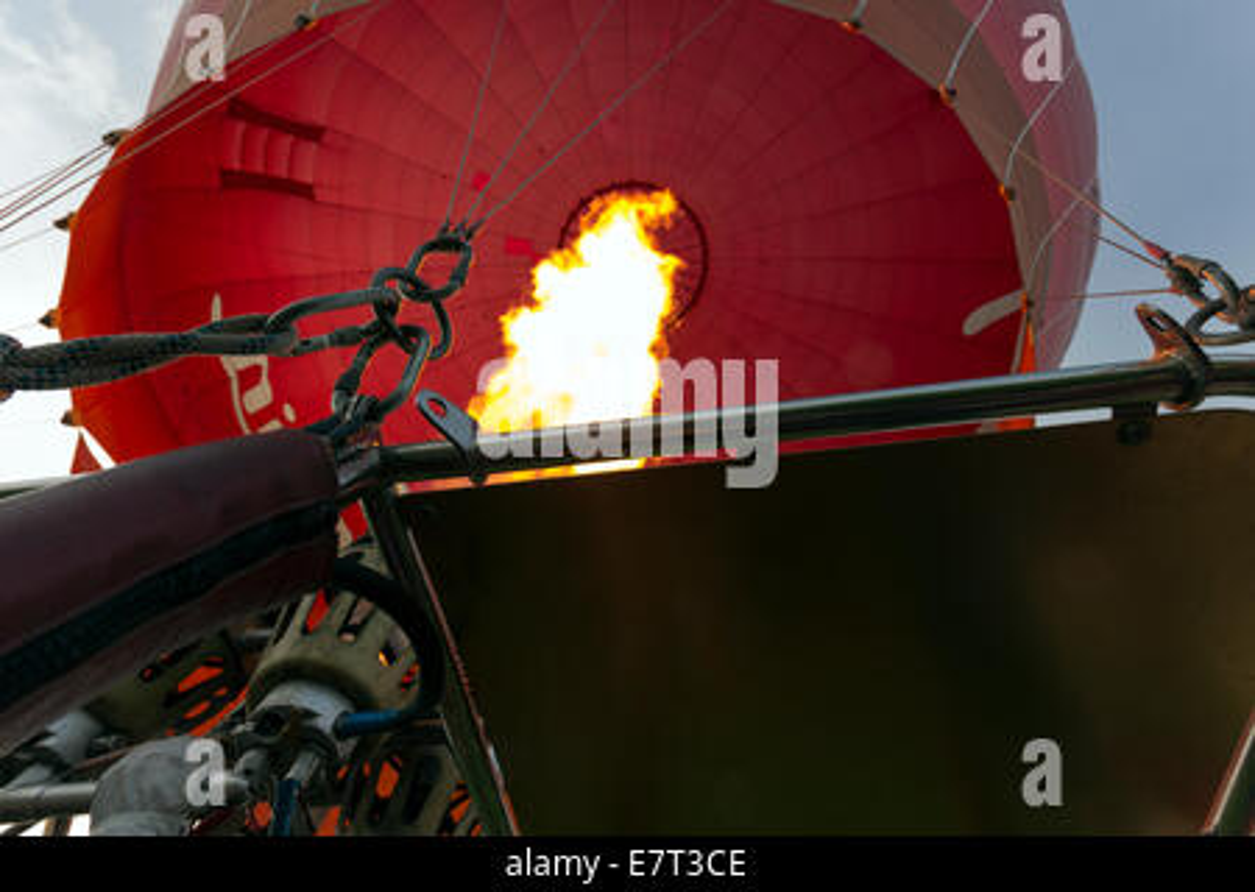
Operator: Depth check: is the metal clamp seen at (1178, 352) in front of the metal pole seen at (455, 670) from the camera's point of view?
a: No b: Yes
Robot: b: Yes
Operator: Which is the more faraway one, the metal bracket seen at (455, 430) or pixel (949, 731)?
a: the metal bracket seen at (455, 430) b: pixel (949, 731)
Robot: b: pixel (949, 731)
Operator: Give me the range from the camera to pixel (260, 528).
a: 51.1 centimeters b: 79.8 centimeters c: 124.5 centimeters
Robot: a: 51.1 centimeters
